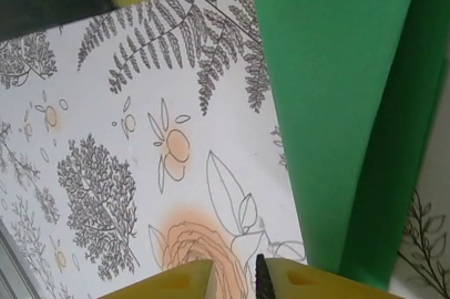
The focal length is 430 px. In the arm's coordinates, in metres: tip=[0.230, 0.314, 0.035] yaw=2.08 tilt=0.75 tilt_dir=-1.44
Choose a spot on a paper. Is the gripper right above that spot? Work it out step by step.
Paper: at (353, 69)
Spot straight below the gripper: (301, 235)
Offset right in the picture: about 0.017 m
Offset up in the picture: about 0.044 m
Picture right, in the arm's axes = (cos(yaw), sin(yaw)) = (cos(2.08), sin(2.08)) = (-0.487, 0.873)
Picture up, in the arm's axes = (-sin(yaw), cos(yaw)) = (-0.873, -0.487)
Move = offset right * picture right + offset up * picture up = 0.017 * (-0.487, 0.873) + 0.044 * (-0.873, -0.487) = (-0.047, -0.007) m
New position = tip + move = (0.230, 0.314) + (-0.047, -0.007) = (0.183, 0.307) m
Distance to move = sqrt((-0.047)^2 + (-0.007)^2) = 0.048 m
Lined up (within 0.02 m)? 0.048 >= 0.02, so no
